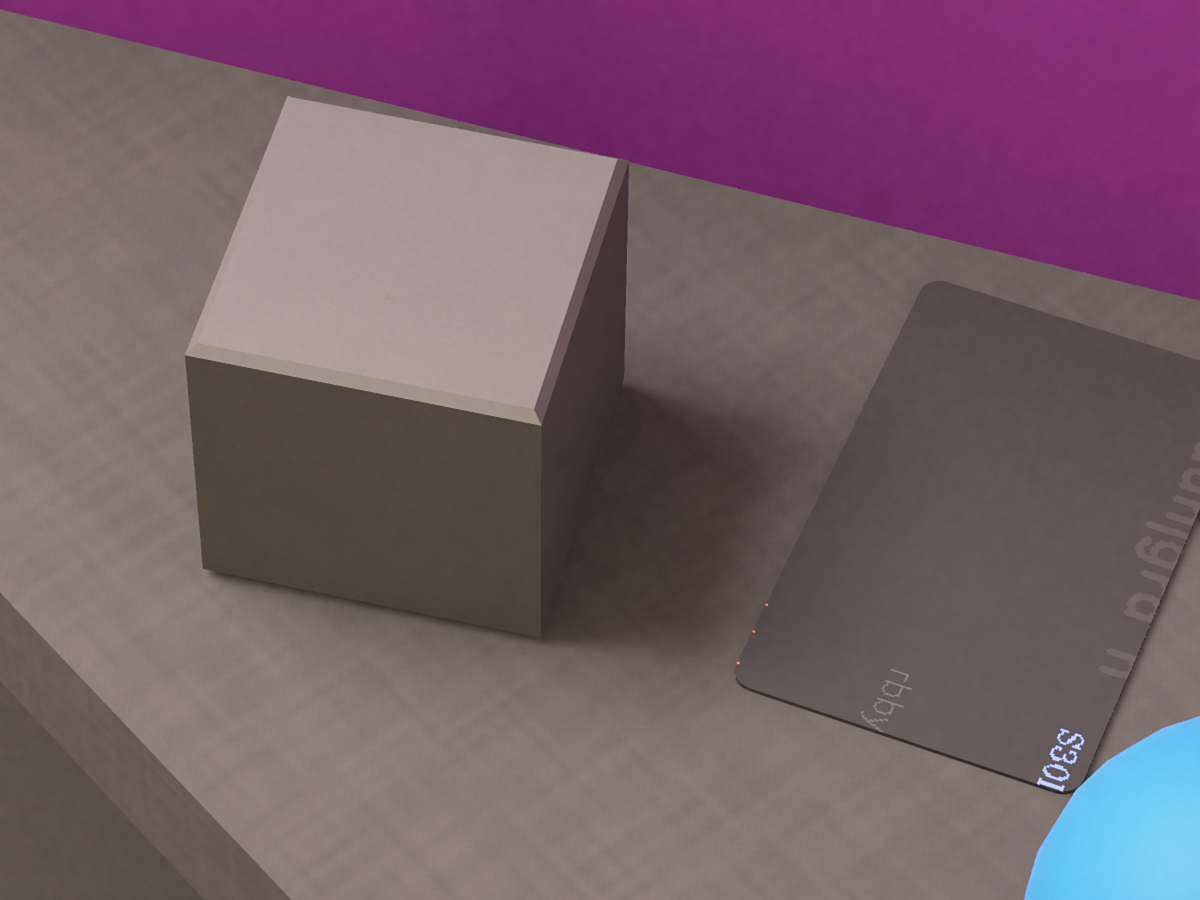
Query: Camera distance of pixel <331, 415>? Give it in centimeters. Number only.
Result: 69.9
Query: What distance is there between the card at <990, 540> and the cube at <410, 364>? Give it in centimeters. Number only.
Result: 10.1
Query: need distance pixel <883, 197> to pixel <1032, 394>
Give it in centimeters. Number only.
Result: 4.2
Query: how far is pixel <234, 828> from pixel <266, 283> in real life
Give it in centimeters. Number only.
Result: 7.9
Query: How far is the cube at <410, 364> from me, looking through this camera? Give it in centimeters. Number only.
Result: 69.4
Query: What is the distance between the camera and pixel <883, 197>? Give it in centimeters. Number only.
Result: 77.8
Query: Say the depth of pixel <72, 282>. Give it in centimeters. Number only.
Result: 77.2
